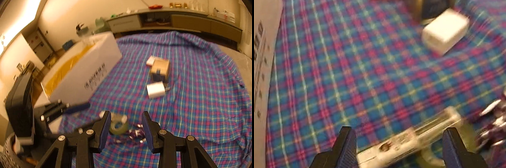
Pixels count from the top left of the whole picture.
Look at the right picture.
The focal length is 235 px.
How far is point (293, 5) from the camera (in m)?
0.297
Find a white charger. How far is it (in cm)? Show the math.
Pixel: (445, 32)
Edges: (435, 19), (456, 43)
Size in the image = √((456 − 435)² + (43 − 19)²) = 32 px
True size ≈ 3.3 cm
Distance from the camera = focal length × true size ÷ size in the image = 235 × 3.3 ÷ 32 = 24.2 cm
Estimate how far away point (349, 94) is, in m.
0.206
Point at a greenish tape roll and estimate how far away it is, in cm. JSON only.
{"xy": [432, 160], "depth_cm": 15.6}
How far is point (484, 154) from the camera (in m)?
0.167
